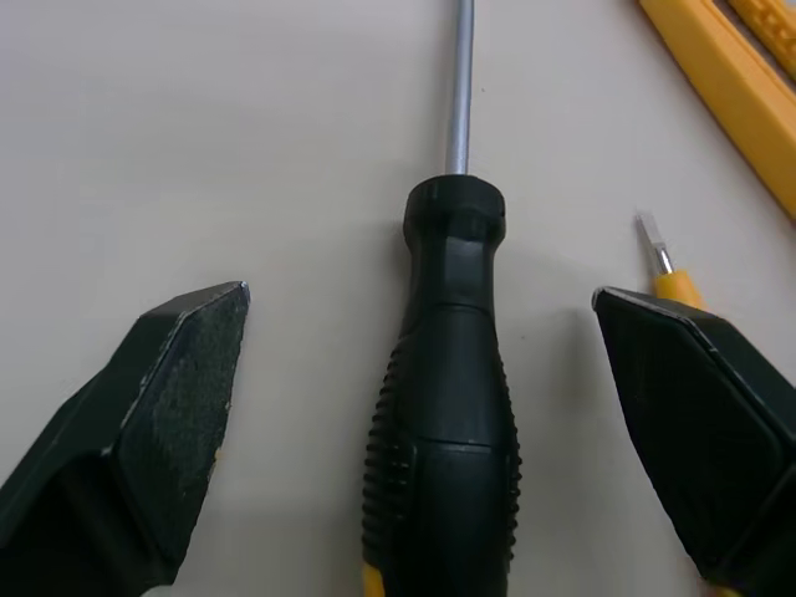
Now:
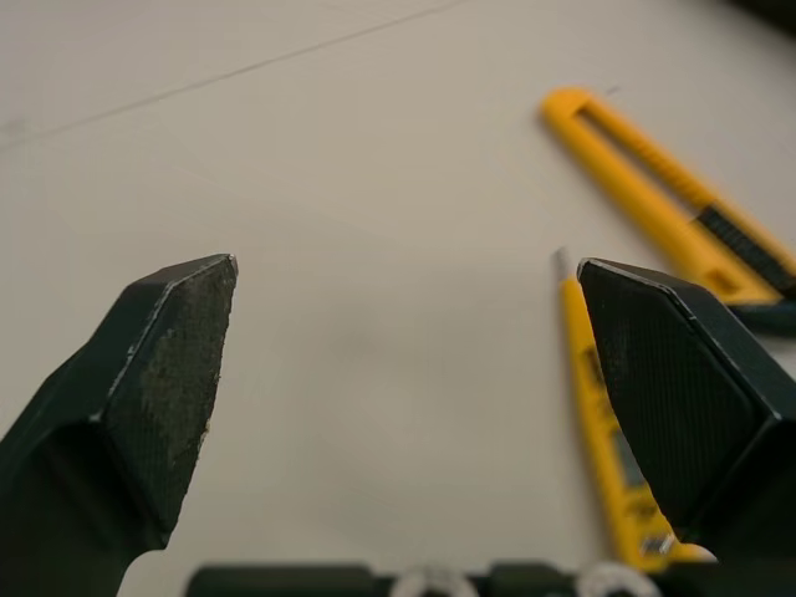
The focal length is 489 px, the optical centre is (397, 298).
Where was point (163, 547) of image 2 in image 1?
on the gripper
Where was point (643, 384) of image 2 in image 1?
on the gripper
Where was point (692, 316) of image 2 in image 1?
on the gripper
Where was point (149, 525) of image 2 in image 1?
on the gripper
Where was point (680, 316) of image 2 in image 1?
on the gripper
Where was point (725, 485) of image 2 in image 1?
on the gripper
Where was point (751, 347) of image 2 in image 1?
on the gripper
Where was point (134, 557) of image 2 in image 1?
on the gripper
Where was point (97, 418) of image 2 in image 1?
on the gripper
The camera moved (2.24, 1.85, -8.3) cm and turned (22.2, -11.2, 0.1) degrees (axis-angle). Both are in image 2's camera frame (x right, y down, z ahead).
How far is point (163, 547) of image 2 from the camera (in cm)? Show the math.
In image 1: it moves with the camera, so can't triangulate
Depth by eye: about 7.0 cm
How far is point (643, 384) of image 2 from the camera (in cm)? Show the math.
In image 1: it moves with the camera, so can't triangulate
Depth by eye: about 7.4 cm
